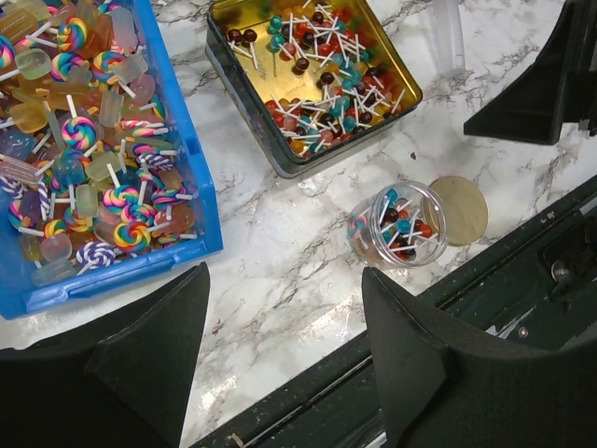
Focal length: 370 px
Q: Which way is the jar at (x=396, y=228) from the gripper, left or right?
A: right
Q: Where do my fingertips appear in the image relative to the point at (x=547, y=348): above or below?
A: above
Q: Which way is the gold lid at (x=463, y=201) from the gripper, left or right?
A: right
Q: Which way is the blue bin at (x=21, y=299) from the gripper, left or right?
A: left
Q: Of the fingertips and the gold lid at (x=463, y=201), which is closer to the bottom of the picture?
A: the fingertips
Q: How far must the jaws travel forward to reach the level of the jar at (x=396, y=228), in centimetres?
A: about 14.8 cm
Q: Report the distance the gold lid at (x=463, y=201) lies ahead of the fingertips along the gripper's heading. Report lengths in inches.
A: about 8.8 in
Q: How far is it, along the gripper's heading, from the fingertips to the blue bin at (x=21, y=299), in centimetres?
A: about 4.0 cm
